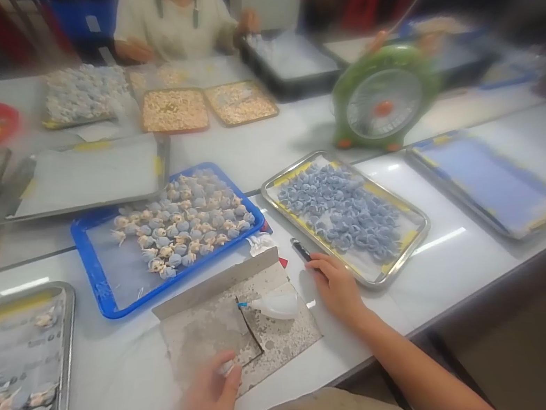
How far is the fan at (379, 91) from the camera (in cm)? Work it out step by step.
Edge pixels: (385, 31), (385, 149)
Actual size ≈ 32.3 cm
Size in the image = 149 - 31 = 118 px
Focal length ≈ 240 px
Depth = focal length × actual size / size in the image = 240 × 32.3 / 118 = 65.7 cm
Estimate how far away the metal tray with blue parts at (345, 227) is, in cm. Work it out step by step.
Edge pixels: (287, 167), (402, 268)
Actual size ≈ 37.0 cm
Size in the image = √((402 - 287)² + (268 - 167)²) = 153 px
Depth = focal length × actual size / size in the image = 240 × 37.0 / 153 = 58.0 cm
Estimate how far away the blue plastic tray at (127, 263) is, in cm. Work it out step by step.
Edge pixels: (92, 292), (259, 209)
Actual size ≈ 40.2 cm
Size in the image = √((259 - 92)² + (292 - 209)²) = 186 px
Depth = focal length × actual size / size in the image = 240 × 40.2 / 186 = 51.9 cm
